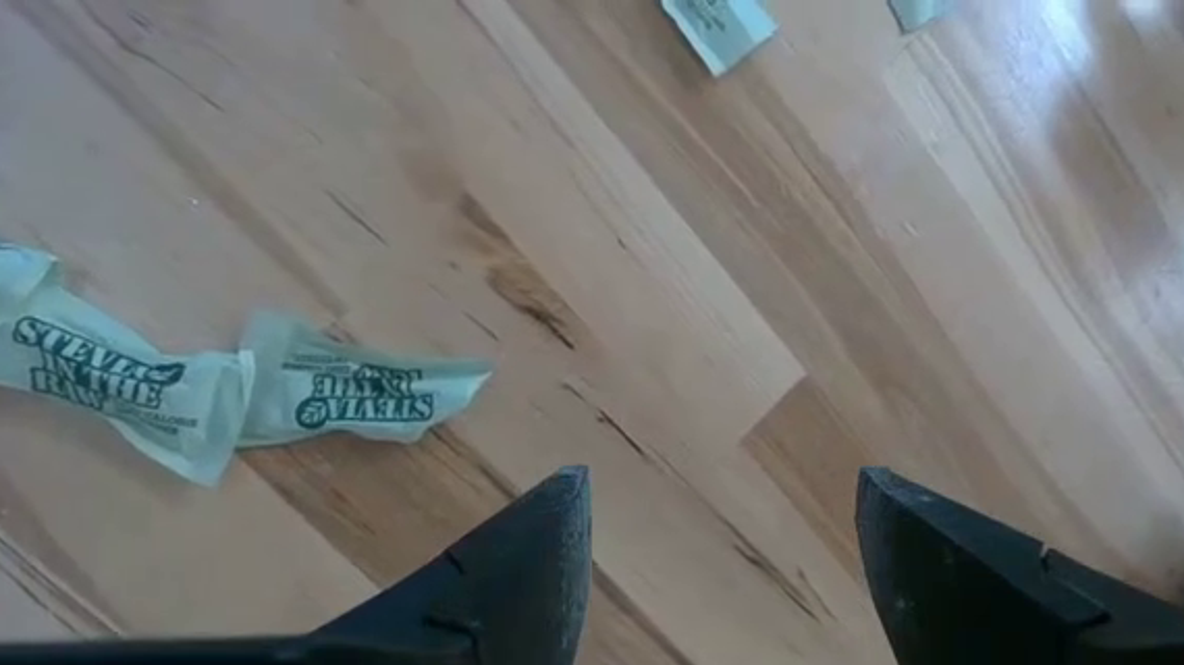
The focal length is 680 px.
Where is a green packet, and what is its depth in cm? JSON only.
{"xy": [333, 385], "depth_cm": 16.9}
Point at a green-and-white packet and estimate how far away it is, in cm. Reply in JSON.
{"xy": [73, 356], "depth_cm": 14.8}
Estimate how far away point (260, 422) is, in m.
0.164
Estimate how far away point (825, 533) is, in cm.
21.8
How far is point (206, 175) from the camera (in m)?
0.162
